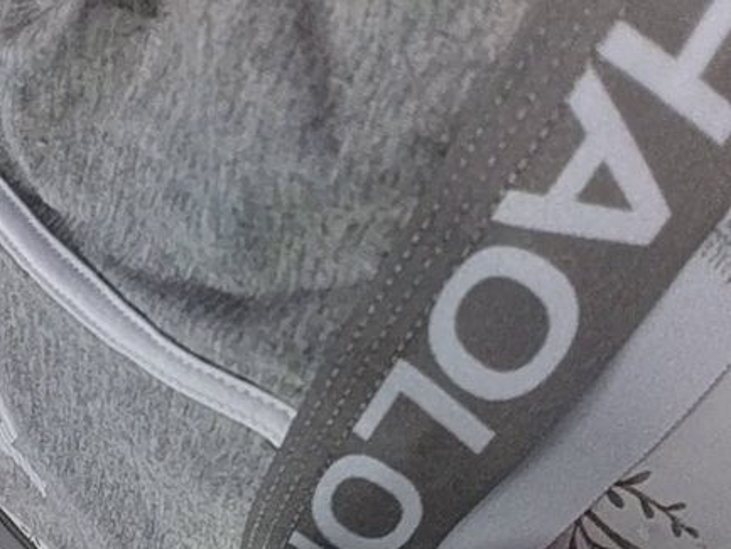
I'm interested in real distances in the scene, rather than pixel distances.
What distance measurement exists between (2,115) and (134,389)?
0.07 m

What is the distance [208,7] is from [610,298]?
67 mm

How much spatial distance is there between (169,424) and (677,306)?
3.80 inches

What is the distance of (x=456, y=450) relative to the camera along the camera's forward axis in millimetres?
81

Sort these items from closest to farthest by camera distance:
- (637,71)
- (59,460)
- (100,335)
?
(637,71) < (100,335) < (59,460)

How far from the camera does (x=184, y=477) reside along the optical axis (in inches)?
4.54

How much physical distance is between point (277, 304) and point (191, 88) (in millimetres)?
36

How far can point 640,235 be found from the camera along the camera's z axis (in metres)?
0.06

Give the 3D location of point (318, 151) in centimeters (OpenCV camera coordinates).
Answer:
(-0.6, -1.6, 7.5)

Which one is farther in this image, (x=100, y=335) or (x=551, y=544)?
(x=100, y=335)

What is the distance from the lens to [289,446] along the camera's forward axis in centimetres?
9.5

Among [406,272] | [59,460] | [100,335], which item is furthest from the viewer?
[59,460]

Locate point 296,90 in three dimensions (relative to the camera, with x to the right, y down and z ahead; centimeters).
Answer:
(-0.9, -2.5, 7.4)

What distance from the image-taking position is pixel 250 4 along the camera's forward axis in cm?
7.2

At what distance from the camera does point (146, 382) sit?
111 millimetres

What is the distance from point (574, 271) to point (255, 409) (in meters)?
0.06

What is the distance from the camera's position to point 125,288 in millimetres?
104

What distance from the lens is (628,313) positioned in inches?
2.61

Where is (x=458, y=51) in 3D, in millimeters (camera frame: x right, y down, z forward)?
(11, -27, 65)

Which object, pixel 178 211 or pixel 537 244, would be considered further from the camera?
pixel 178 211

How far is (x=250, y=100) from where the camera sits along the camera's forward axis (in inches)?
3.02

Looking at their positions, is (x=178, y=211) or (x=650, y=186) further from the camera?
(x=178, y=211)

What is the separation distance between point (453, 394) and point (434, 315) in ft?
0.04
